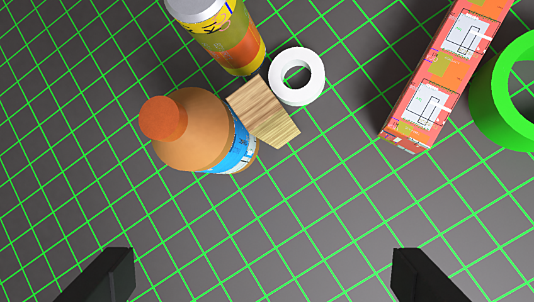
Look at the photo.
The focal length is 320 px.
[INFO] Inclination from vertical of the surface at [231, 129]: 1°
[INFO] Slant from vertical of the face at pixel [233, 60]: 0°
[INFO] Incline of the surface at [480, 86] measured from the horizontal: 90°
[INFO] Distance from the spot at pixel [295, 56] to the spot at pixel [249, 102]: 13 cm
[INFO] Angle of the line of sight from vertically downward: 13°
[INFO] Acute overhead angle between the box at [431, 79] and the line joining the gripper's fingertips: 60°
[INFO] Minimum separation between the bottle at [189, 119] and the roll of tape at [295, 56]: 4 cm
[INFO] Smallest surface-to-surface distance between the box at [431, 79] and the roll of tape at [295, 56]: 7 cm
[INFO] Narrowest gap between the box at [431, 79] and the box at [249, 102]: 8 cm
